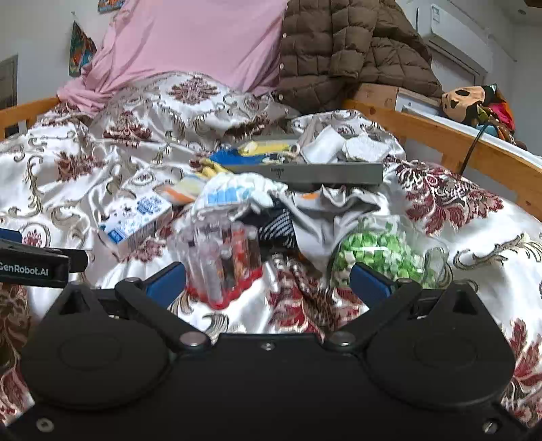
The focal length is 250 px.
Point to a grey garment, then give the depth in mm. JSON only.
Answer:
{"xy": [335, 214], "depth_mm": 331}

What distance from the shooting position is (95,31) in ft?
2.56

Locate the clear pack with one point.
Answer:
(220, 263)

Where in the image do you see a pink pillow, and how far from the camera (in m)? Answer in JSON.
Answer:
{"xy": [190, 41], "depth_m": 0.941}

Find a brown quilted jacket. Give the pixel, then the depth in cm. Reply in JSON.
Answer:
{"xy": [339, 44], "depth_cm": 72.8}

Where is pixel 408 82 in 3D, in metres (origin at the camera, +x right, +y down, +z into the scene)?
(0.481, -0.441, 0.712)

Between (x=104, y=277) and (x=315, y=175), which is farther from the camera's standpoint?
(x=315, y=175)

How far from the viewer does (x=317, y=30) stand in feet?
2.51

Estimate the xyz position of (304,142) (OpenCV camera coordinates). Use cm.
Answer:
(6.3, -12.5, 46.9)

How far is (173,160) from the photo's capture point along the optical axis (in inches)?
24.12

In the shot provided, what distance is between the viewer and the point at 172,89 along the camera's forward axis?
28.84 inches

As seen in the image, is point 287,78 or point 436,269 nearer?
point 436,269

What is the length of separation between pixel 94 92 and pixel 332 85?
0.92m

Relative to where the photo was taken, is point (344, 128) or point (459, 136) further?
point (344, 128)

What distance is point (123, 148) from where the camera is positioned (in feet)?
1.84

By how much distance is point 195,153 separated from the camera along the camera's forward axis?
0.62m

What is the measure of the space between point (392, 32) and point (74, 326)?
3.622 feet

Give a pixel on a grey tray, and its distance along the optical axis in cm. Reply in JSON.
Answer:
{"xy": [322, 171], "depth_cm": 45.7}

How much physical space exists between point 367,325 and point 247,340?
3.3 cm

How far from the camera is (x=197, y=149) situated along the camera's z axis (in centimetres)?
64.3

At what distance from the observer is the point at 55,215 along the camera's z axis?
281 millimetres
